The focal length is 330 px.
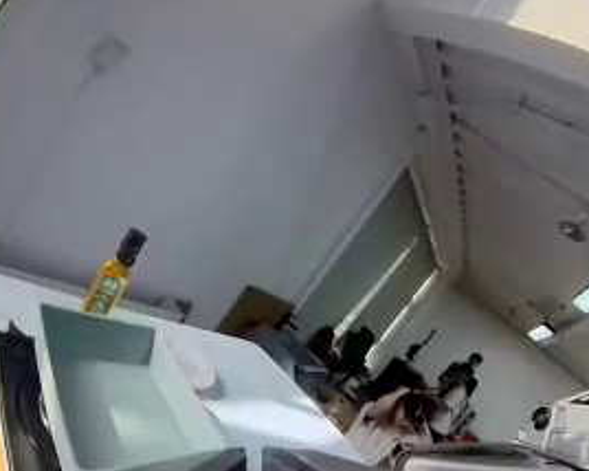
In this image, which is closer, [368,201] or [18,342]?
[18,342]

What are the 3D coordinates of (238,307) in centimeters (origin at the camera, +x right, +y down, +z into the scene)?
(-34.4, 43.8, 198.9)

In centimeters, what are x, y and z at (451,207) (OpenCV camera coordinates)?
(171.1, -33.0, 354.6)

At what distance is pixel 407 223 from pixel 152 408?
357.0 centimetres

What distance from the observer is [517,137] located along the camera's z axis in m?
2.043

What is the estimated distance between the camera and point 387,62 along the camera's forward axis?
1.875 meters

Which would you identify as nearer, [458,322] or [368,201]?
[368,201]

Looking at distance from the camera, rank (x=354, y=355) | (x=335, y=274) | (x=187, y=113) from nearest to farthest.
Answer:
(x=187, y=113), (x=335, y=274), (x=354, y=355)

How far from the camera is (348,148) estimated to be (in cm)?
199.0

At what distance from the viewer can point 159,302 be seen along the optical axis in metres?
1.535

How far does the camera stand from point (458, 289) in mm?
4531

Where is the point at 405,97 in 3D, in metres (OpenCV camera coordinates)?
(0.735, -0.916, 2.153)

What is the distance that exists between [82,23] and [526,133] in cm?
236.8

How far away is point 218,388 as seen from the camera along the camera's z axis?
634mm

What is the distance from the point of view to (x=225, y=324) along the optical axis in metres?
1.980

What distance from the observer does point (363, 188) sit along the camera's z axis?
2.296 meters

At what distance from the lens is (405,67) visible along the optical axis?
1.959 m

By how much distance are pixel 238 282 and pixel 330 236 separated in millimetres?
763

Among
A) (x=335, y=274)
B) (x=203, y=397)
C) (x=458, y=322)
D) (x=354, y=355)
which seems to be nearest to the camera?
(x=203, y=397)

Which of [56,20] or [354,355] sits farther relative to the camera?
[354,355]

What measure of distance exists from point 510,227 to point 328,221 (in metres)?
2.127

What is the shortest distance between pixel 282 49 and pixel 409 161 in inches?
66.98

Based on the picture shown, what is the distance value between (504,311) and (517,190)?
2.333 m
